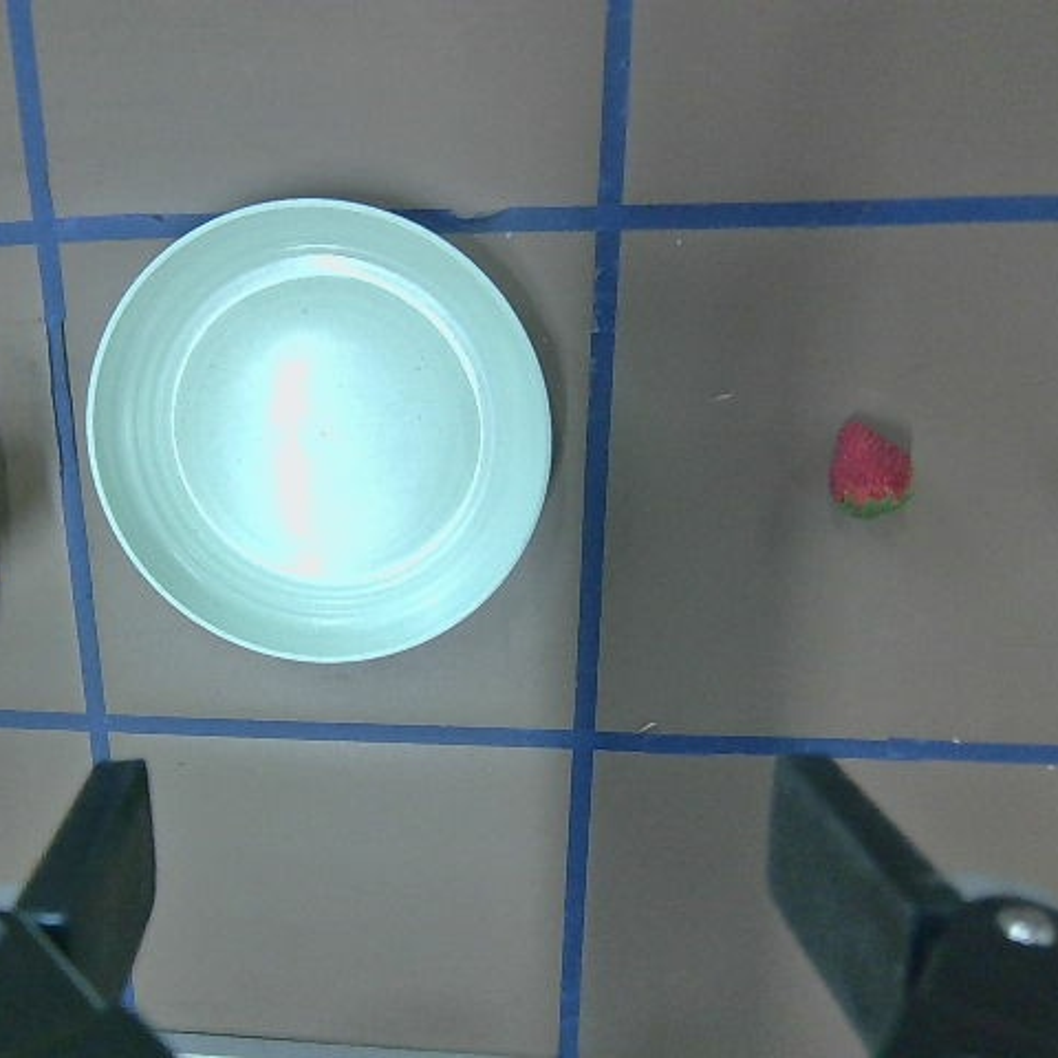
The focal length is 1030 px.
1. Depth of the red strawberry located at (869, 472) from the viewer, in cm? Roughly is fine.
41 cm.
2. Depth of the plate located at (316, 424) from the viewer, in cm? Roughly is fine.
45 cm.
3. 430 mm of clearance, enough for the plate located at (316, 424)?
Yes.
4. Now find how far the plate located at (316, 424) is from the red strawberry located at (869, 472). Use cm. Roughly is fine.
23 cm.
